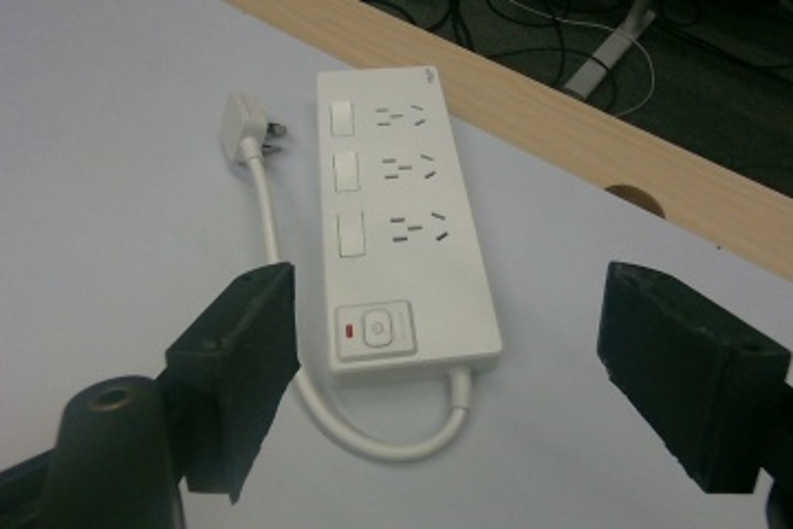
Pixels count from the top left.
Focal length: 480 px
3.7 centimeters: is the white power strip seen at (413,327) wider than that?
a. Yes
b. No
a.
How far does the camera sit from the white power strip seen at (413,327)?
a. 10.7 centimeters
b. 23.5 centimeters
b.
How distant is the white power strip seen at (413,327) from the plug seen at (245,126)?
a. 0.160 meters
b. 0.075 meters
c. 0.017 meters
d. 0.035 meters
a.
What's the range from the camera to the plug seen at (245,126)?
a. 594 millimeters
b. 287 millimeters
b.
